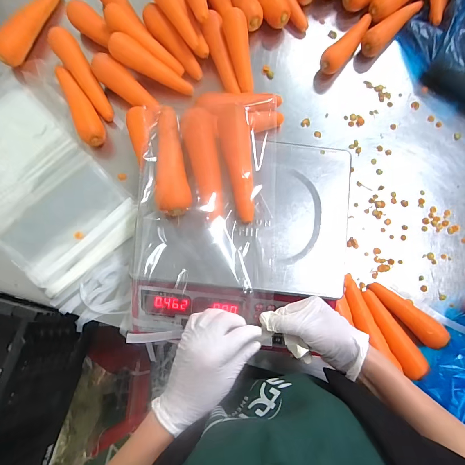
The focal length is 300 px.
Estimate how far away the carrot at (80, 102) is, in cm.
52.2
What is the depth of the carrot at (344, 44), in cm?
57.3
